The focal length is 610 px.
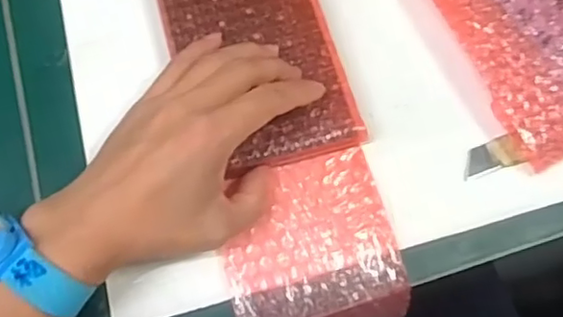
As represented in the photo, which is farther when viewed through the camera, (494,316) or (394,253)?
(494,316)

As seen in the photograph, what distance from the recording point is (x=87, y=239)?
0.978 feet

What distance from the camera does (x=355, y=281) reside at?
0.353 metres

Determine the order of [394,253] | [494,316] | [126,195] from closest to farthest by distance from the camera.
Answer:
[126,195], [394,253], [494,316]

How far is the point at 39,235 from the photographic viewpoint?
0.298 m

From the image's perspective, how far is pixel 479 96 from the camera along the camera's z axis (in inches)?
15.55

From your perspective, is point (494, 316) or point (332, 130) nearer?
point (332, 130)

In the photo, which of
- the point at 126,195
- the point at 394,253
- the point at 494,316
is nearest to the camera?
the point at 126,195

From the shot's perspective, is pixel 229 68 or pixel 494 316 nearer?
pixel 229 68

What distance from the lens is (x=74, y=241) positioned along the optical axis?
296 mm

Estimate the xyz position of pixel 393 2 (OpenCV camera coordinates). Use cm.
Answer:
(7.8, -11.0, 42.0)

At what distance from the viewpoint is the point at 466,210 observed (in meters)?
0.370

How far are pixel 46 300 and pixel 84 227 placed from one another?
0.036 meters

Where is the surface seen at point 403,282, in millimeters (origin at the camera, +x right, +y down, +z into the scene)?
(69, 69, 358)

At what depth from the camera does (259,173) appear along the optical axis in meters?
0.354

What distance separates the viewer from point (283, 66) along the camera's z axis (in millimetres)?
349

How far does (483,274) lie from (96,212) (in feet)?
1.541

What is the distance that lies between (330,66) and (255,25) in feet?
0.178

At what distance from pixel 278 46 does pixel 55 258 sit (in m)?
0.174

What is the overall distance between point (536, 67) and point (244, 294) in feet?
0.727

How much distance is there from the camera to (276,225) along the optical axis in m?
0.357

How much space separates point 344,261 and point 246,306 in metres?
0.060

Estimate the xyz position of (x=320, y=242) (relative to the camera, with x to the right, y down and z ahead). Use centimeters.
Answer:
(2.2, 4.6, 35.6)
